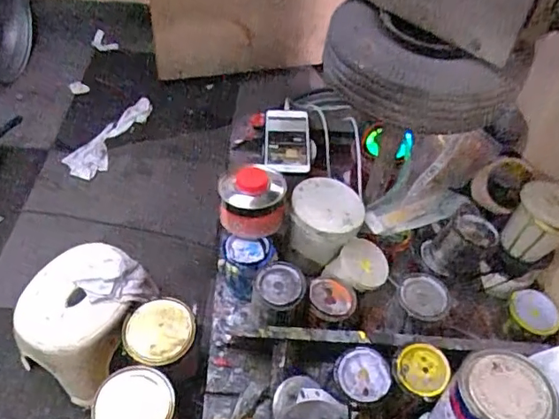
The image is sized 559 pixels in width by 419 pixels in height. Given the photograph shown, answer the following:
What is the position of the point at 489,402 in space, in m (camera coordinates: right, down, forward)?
(0.219, 0.202, 0.567)

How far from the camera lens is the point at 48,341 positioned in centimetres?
112.3

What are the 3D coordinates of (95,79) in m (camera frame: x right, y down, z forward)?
(-0.795, -0.561, 2.296)

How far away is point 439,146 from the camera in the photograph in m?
0.909

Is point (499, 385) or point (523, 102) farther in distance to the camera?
point (523, 102)

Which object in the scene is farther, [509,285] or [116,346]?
[116,346]

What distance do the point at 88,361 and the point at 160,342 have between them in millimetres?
160

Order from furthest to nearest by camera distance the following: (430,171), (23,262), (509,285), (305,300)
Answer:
1. (23,262)
2. (430,171)
3. (509,285)
4. (305,300)

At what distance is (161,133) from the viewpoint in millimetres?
1887

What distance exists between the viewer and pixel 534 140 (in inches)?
34.69

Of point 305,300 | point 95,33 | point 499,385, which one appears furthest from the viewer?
point 95,33

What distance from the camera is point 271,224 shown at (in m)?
0.793

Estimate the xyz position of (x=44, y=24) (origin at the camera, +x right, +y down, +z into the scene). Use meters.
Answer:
(-1.035, -0.817, 2.329)

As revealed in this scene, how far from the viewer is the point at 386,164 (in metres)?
0.936

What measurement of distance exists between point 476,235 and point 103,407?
80.5cm

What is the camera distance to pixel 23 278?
1448 millimetres

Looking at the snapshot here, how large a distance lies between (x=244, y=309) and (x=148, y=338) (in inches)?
15.91

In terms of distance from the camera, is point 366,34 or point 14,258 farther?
point 14,258

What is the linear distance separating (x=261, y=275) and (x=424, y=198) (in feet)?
1.080

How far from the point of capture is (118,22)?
2.060 meters

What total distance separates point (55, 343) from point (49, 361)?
44 mm

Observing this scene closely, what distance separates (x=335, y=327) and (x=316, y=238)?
0.135 meters

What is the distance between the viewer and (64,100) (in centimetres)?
216.3
